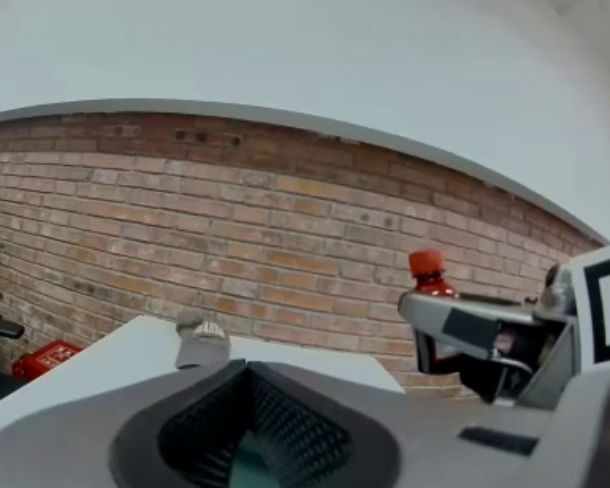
is the wall at column 214, row 205 more distant from the lens than the spot at column 125, row 336
(A) Yes (B) No
A
The spot at column 363, row 254 is how far from the camera?
(A) 14.4 inches (B) 31.5 inches (C) 46.5 inches (D) 21.3 inches
B
How far back from the lens is the spot at column 273, row 328?
(A) 14.2 inches (B) 61.5 inches (C) 29.5 inches (D) 6.8 inches
C
which one closer to camera, the spot at column 152, row 306 or the spot at column 211, row 56?
(A) the spot at column 211, row 56 (B) the spot at column 152, row 306
A
